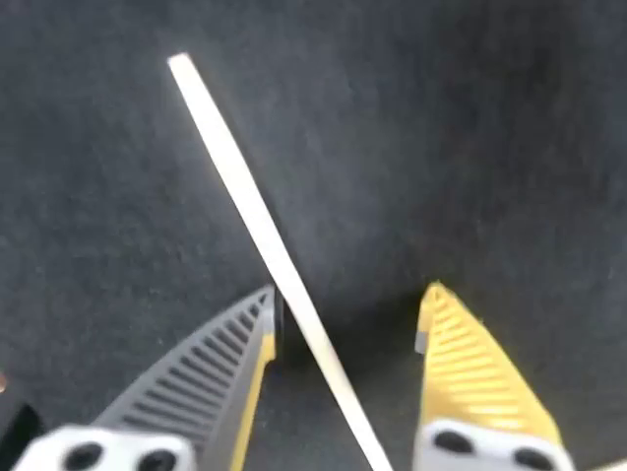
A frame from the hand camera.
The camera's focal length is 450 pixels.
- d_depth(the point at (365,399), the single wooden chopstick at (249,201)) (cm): 4
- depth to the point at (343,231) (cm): 12
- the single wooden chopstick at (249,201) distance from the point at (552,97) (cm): 7
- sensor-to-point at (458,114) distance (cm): 10
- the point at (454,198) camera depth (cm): 11
